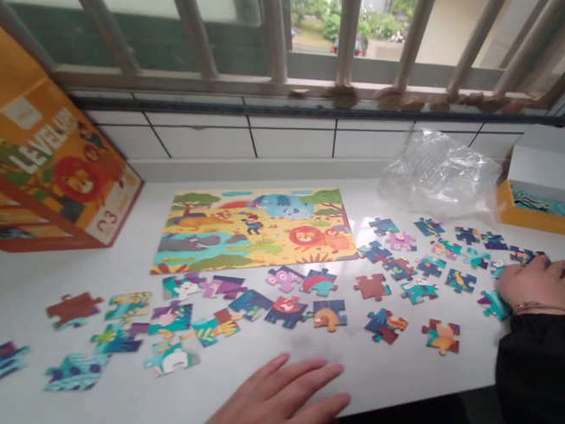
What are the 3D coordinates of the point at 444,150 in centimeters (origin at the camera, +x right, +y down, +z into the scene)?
(28.7, -15.0, 45.6)

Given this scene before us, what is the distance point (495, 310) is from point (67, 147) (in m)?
0.662

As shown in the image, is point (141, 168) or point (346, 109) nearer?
point (346, 109)

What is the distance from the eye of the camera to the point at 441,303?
353 millimetres

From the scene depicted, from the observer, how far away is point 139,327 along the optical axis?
0.377 m

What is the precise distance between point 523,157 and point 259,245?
23.92 inches

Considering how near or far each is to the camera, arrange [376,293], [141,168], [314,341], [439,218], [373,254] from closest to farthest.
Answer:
[314,341]
[376,293]
[373,254]
[439,218]
[141,168]

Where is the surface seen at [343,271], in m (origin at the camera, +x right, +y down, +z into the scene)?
(0.096, 0.124, 0.416)

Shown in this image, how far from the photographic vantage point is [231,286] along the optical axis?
0.414m

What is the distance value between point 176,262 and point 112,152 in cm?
25.7

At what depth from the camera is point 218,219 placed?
527mm

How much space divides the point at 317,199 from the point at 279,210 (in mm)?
83

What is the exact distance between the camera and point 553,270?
0.336m

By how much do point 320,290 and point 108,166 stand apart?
416 mm

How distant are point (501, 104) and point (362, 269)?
1.602 feet

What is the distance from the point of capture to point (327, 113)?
49.8cm

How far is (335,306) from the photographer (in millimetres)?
370

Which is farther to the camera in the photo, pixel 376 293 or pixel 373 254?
pixel 373 254

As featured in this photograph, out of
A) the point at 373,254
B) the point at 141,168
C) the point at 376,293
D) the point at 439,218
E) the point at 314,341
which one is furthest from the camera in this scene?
the point at 141,168

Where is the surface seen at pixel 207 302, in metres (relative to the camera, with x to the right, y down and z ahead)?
(-0.098, 0.165, 0.396)

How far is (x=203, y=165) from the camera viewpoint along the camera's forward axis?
0.610 meters

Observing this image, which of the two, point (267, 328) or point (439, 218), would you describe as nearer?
point (267, 328)

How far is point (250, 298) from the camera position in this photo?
0.393m
